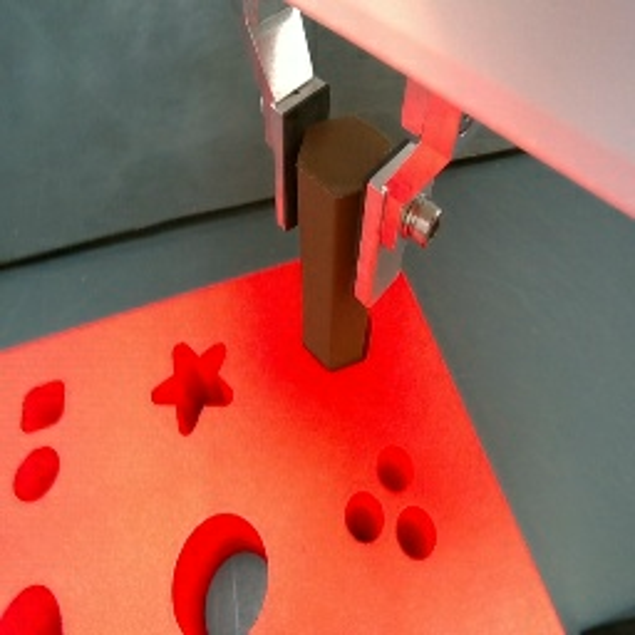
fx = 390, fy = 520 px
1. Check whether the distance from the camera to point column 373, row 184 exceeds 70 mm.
Yes
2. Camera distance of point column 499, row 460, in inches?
About 8.1 in
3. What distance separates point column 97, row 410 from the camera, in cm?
About 17.1 cm
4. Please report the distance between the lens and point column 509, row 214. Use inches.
About 11.5 in
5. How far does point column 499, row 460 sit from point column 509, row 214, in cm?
About 15.4 cm
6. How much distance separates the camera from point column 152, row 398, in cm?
About 17.4 cm
